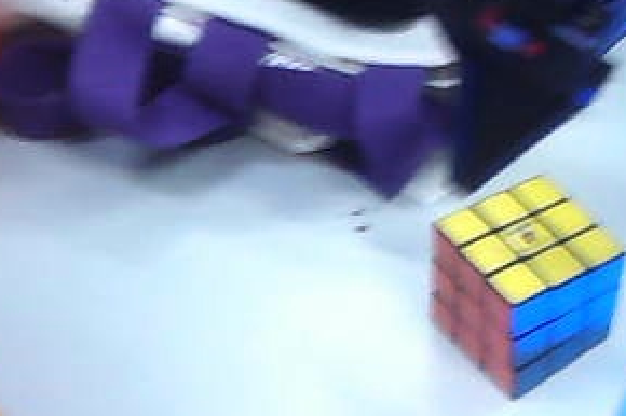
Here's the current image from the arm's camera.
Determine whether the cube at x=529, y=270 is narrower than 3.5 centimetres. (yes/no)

no

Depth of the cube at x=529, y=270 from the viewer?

about 38.0 centimetres

